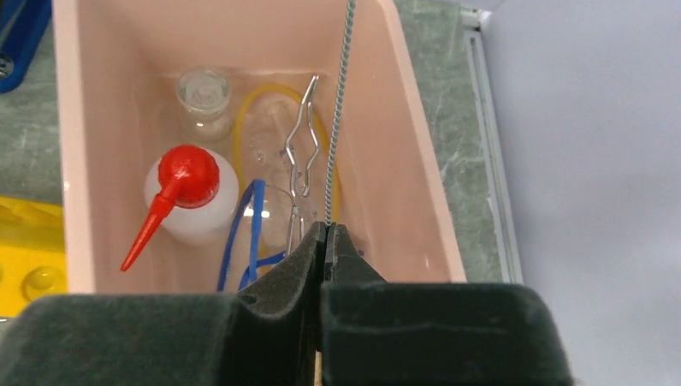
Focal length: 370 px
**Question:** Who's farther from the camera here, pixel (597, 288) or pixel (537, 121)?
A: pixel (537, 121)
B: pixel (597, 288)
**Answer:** A

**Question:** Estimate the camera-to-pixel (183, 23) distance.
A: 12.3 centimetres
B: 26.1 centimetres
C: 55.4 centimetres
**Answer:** B

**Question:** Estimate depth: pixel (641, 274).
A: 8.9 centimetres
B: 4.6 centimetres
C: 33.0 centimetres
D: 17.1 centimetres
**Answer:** C

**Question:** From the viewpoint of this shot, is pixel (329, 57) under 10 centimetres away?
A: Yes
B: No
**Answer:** B

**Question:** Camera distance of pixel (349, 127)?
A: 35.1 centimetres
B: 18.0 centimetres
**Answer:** A

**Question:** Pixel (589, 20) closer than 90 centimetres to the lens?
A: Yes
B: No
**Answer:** A

